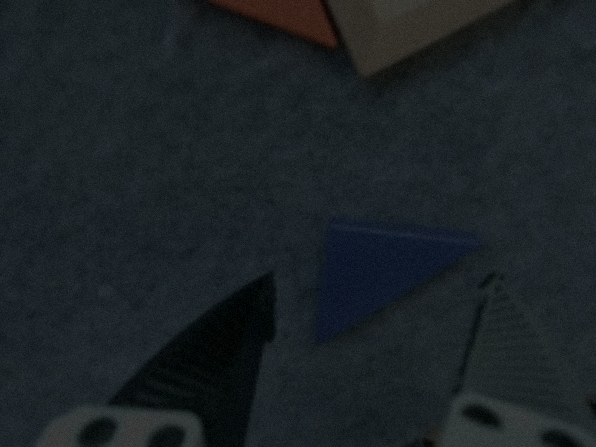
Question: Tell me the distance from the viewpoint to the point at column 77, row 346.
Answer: Around 6.5 in.

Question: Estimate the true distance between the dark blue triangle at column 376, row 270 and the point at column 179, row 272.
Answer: Roughly 2.7 in in a straight line.

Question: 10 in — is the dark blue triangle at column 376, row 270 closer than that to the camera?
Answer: yes

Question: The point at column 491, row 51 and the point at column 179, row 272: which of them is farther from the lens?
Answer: Probably the point at column 179, row 272.

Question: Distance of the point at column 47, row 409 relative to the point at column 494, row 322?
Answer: Somewhere around 7.1 in.

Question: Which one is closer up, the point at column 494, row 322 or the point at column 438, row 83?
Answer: The point at column 494, row 322 sits closer.

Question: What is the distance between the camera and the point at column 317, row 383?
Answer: It's about 6.5 in away.

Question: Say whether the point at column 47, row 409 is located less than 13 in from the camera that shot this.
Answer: yes

